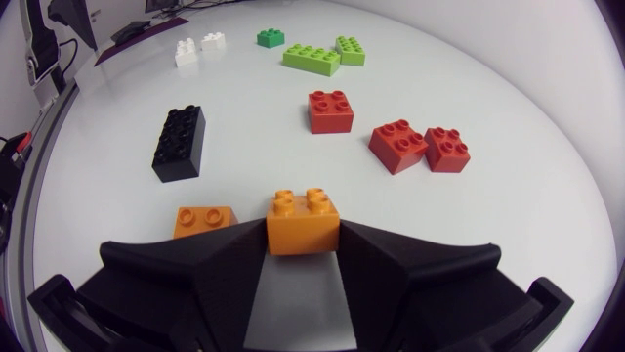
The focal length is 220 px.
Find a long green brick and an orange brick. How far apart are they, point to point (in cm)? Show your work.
Long green brick: pixel (350, 50), depth ≈ 25.5 cm
Orange brick: pixel (303, 215), depth ≈ 9.4 cm
Gap across the image ≈ 17.9 cm
Depth gap = 25.5 − 9.4 = 16.1 cm
Distance = √(gap across the image² + depth gap²) = √(17.9² + 16.1²) = 24.1 cm
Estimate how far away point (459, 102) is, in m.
0.229
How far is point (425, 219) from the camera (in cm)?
12.7
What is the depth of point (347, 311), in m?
0.093
